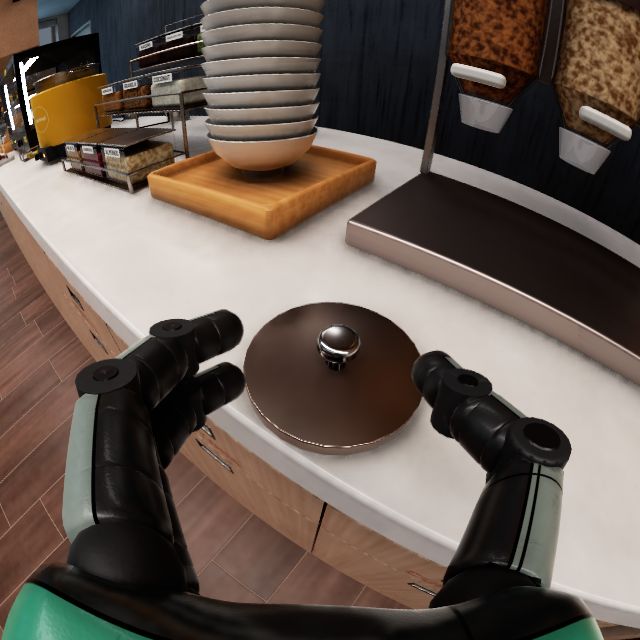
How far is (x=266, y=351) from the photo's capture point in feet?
0.705

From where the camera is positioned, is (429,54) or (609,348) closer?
(609,348)

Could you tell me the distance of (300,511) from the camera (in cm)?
41.2

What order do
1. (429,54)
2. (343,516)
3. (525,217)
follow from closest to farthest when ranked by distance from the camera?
1. (343,516)
2. (525,217)
3. (429,54)

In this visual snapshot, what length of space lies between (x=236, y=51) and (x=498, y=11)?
27.7 centimetres

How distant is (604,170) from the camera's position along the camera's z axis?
1138mm

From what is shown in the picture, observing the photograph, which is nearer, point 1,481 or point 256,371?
point 256,371

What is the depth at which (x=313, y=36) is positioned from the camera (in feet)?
0.937

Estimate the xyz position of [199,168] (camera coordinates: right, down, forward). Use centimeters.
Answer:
(-19.1, -24.0, 45.8)

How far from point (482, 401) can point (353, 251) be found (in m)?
0.259

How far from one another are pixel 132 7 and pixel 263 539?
4654 mm

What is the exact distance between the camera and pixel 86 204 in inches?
16.82

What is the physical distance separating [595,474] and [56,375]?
5.986 ft

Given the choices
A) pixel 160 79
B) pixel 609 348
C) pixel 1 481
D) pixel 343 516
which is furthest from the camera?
pixel 1 481

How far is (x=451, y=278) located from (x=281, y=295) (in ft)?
0.511

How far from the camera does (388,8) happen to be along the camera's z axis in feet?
4.082

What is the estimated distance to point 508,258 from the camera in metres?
0.289

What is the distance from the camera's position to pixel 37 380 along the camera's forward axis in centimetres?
118.0

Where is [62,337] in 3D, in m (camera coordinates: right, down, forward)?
(-1.390, 0.094, 1.391)

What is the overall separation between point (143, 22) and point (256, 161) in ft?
12.539

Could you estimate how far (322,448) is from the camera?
6.70 inches

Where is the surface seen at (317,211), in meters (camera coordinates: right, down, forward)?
(-0.003, -0.131, 0.381)

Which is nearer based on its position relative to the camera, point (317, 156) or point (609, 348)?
point (609, 348)
